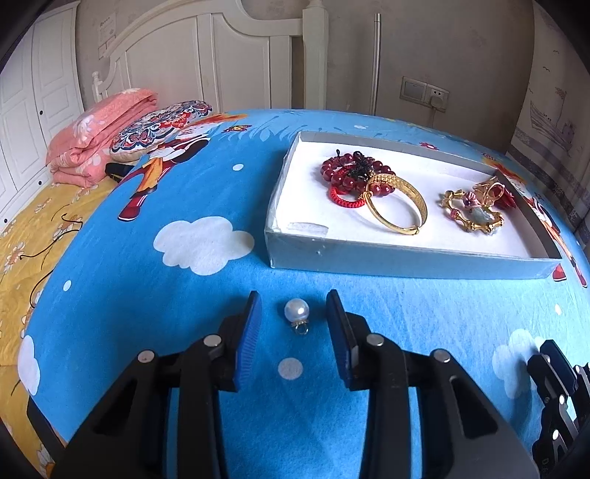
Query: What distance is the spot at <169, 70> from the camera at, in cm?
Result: 70.2 centimetres
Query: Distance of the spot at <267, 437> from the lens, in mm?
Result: 79 millimetres
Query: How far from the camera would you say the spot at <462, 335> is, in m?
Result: 0.108 metres
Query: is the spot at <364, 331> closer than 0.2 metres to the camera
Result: yep
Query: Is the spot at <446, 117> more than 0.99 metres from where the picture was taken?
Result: nope
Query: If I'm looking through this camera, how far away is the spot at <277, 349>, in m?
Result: 0.113 metres
